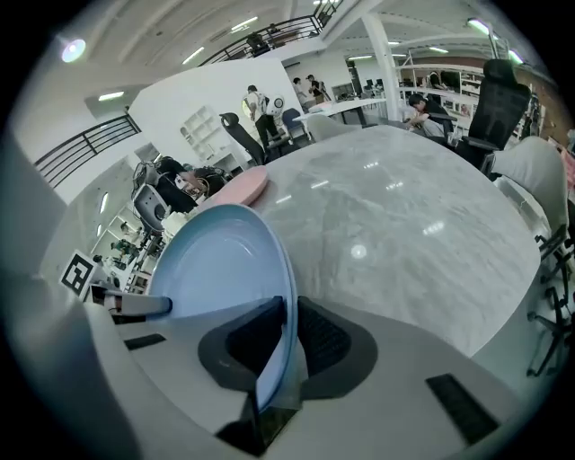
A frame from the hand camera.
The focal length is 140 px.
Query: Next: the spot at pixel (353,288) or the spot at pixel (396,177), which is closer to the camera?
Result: The spot at pixel (353,288)
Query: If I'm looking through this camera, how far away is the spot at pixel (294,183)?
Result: About 35.3 centimeters
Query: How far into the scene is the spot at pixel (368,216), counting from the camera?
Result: About 19.9 centimeters
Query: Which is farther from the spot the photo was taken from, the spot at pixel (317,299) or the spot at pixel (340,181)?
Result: The spot at pixel (340,181)
